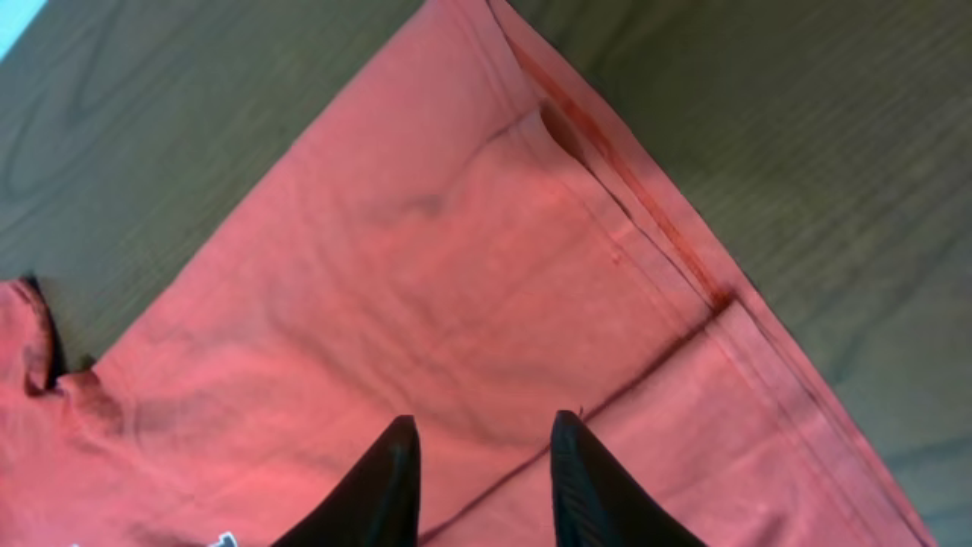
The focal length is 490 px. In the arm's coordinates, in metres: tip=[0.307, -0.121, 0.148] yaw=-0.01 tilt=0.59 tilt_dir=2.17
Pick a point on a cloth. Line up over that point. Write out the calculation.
Cloth: at (467, 274)
Spot straight below the gripper: (595, 356)
Offset right in the image ~ -0.067 m
Offset up in the image ~ 0.040 m
Image right, in the arm's axes = (cos(yaw), sin(yaw)) = (cos(-0.01), sin(-0.01)) = (1.000, -0.010)
Image up, in the arm's axes = (-sin(yaw), cos(yaw)) = (0.010, 1.000)
Move = offset right * image right + offset up * image up = -0.067 * (1.000, -0.010) + 0.040 * (0.010, 1.000) = (-0.067, 0.041) m
Target = tip + move = (0.307, -0.121) + (-0.067, 0.041) = (0.240, -0.080) m
Length of the move = sqrt((-0.067)**2 + 0.041**2) = 0.079 m
Lined up already (within 0.02 m)? 0.079 >= 0.02, so no
